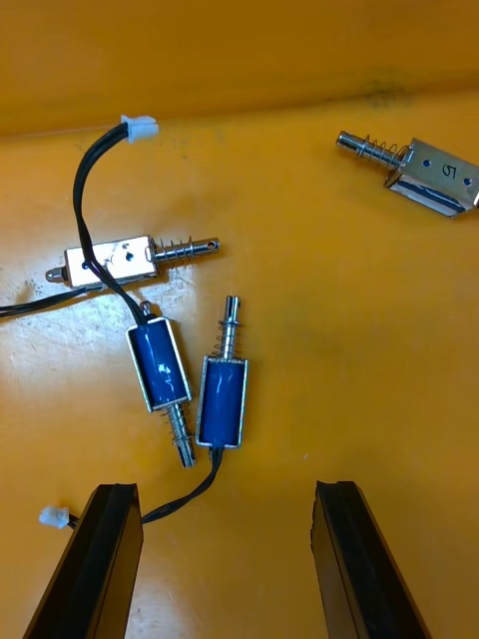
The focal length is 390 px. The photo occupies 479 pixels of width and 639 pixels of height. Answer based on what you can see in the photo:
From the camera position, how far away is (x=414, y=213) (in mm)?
149

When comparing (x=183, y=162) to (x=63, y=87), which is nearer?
(x=63, y=87)

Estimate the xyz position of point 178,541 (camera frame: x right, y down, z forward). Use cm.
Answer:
(-1.9, 8.5, 14.2)

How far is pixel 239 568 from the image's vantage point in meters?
0.14

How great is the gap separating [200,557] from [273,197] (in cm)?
13.6

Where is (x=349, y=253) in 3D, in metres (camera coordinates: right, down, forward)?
(0.045, -0.021, 0.148)

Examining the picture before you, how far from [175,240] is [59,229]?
44 mm

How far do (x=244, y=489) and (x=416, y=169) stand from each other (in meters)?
0.13

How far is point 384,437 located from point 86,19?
165 millimetres

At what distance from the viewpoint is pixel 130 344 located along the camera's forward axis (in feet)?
0.44

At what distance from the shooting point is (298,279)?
0.15m

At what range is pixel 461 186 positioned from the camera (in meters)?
0.13

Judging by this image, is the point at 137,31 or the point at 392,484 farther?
the point at 392,484

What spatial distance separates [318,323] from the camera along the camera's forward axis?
0.481 feet

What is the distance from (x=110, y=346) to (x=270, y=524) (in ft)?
0.29

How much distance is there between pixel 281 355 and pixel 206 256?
4.7cm

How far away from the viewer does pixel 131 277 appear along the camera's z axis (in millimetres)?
133

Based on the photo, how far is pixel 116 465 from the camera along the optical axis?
0.14m

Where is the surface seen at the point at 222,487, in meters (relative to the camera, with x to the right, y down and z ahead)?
(-0.003, 0.065, 0.143)

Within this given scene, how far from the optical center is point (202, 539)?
14.2cm
